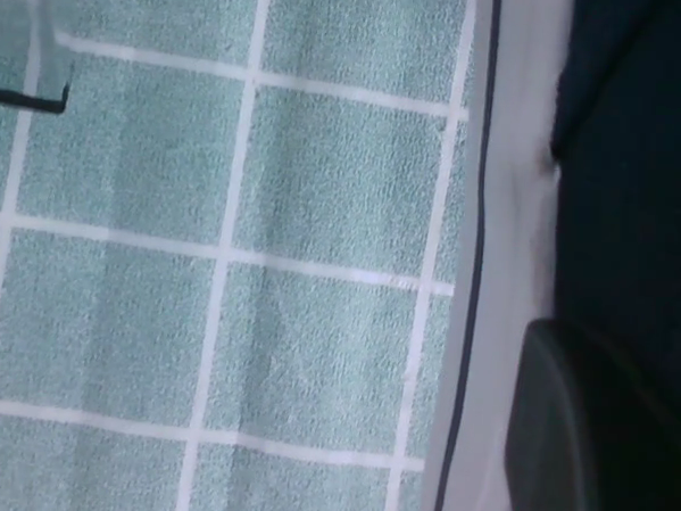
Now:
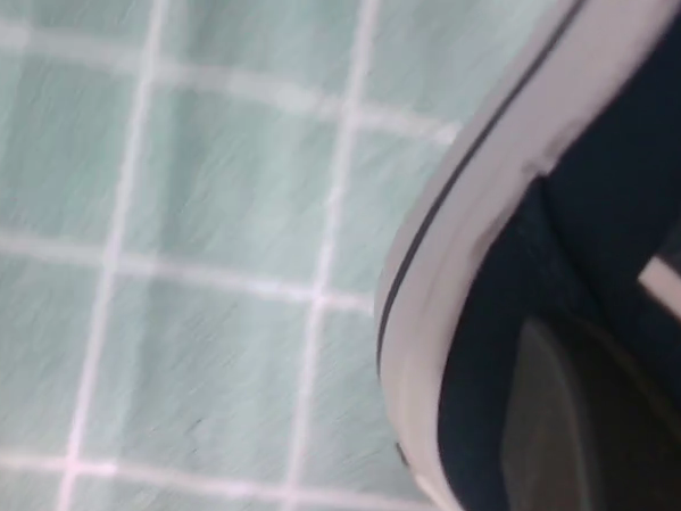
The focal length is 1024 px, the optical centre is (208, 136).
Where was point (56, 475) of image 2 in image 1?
out of view
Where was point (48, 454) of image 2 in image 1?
out of view
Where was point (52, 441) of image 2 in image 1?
out of view
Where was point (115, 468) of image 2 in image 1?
out of view
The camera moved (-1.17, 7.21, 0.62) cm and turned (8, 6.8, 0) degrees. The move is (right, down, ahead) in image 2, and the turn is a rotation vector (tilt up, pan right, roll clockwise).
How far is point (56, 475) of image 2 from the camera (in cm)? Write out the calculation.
Match in image 1: out of view, so can't triangulate
Estimated depth ≈ 20.4 cm
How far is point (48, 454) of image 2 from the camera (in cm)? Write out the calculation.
Match in image 1: out of view, so can't triangulate
Estimated depth ≈ 20.4 cm
